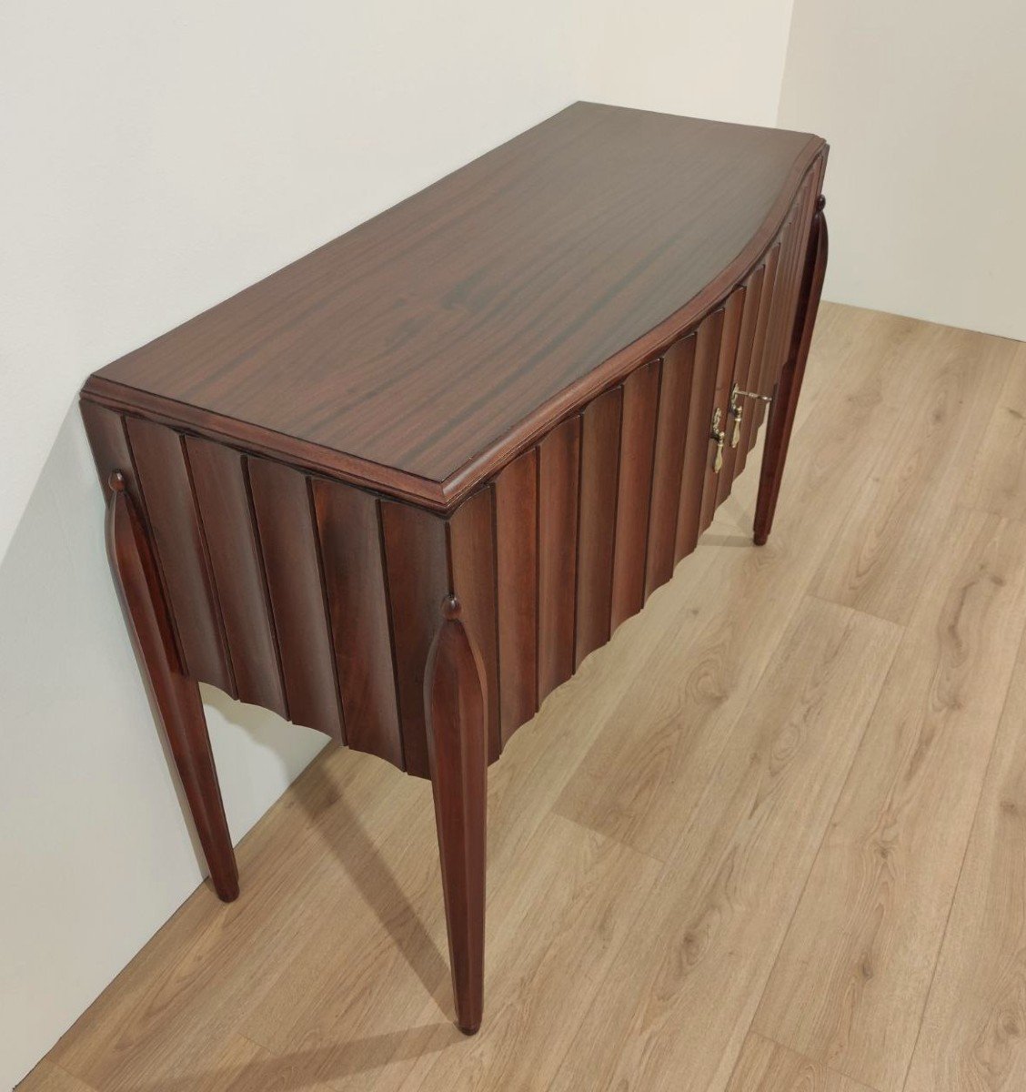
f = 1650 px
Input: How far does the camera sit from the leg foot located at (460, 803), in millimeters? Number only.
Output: 2056
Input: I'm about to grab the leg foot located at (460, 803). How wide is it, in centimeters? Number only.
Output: 6.6
